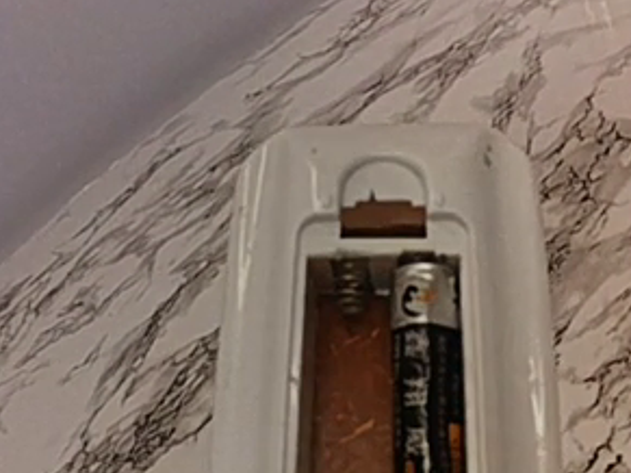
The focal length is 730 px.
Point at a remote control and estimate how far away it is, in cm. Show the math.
Location: (382, 257)
Edge pixels: (209, 449), (558, 449)
Size in the image = 558 − 209 = 349 px
Physical size ≈ 4.6 cm
Depth = focal length × physical size / size in the image = 730 × 4.6 / 349 = 9.6 cm
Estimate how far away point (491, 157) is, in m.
0.111
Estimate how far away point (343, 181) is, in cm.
10.9
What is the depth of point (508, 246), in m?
0.104
